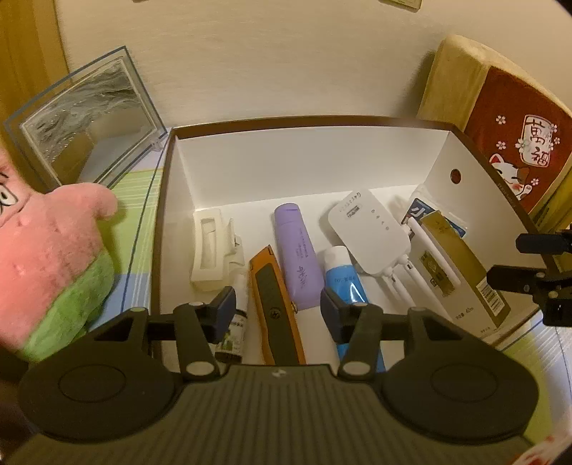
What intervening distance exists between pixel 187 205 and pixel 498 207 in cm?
35.5

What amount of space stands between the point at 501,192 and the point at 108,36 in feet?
1.91

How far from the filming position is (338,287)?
0.801ft

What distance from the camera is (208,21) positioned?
302 mm

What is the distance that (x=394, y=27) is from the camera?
0.33 meters

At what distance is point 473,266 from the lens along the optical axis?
21.7 cm

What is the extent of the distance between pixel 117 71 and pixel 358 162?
36.9 centimetres

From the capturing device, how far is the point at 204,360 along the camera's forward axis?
0.209 ft

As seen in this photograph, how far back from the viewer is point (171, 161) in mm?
213

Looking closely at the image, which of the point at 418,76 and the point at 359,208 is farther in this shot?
the point at 418,76

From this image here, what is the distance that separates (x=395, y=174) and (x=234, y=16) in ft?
1.10

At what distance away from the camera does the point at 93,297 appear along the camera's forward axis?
19.6cm

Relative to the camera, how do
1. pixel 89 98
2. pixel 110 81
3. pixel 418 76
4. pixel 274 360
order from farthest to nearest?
pixel 418 76
pixel 110 81
pixel 89 98
pixel 274 360

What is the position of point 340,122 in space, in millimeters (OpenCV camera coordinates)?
(64, -110, 258)

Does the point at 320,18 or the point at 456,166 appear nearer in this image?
the point at 456,166

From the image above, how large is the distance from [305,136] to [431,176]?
21.7 centimetres

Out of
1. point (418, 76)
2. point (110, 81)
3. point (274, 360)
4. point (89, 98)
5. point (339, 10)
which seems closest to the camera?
point (274, 360)

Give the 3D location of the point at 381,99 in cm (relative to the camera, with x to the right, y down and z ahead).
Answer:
(20.3, -25.2, 45.6)

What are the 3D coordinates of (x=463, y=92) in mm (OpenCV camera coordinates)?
(251, -185, 264)

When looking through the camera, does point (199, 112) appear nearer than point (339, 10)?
No

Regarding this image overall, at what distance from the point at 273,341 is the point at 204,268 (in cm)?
9.4

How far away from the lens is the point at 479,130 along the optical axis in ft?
0.87

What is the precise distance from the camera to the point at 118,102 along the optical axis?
0.31 m
